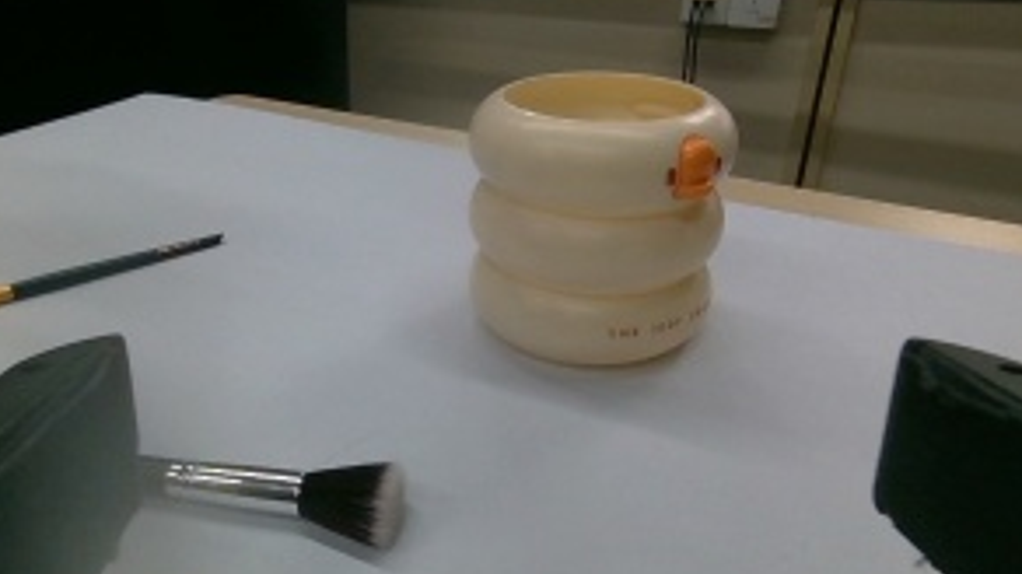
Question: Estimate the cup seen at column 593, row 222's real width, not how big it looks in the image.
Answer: Around 9.7 centimeters, I'd say.

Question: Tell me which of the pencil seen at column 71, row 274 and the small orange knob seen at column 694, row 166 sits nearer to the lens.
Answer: It looks like the small orange knob is nearer.

